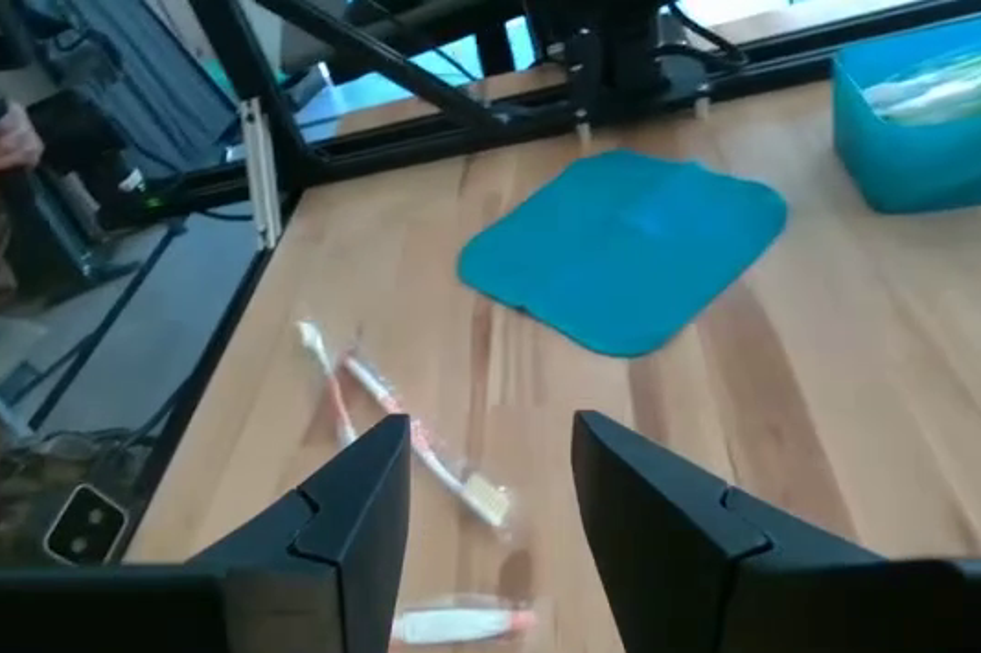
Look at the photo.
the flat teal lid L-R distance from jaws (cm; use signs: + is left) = -12.2
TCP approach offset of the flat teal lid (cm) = 33.5
